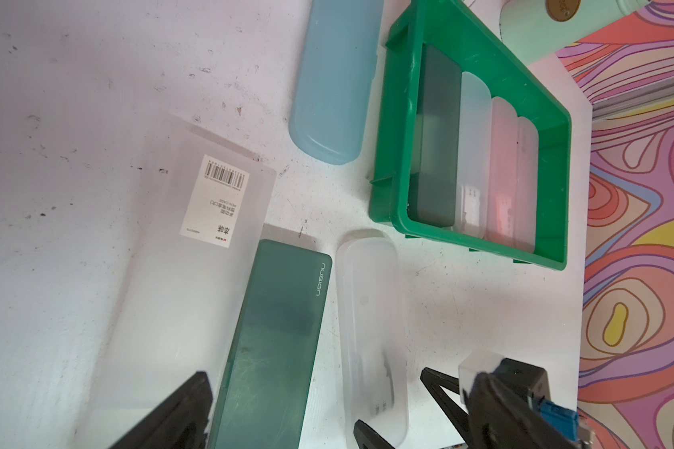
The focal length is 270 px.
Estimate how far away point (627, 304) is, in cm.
60.7
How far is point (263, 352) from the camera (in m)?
0.21
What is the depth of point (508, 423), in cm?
7.1
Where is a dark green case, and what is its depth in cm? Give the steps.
Position in the image: (256, 427)
Endpoints: (228, 358), (311, 373)
Size in the image = sqrt((311 - 228)^2 + (373 - 358)^2) = 84 px
Actual size ≈ 7.0 cm
Distance from the camera = focal length * actual size / size in the image = 270 * 7.0 / 84 = 22.5 cm
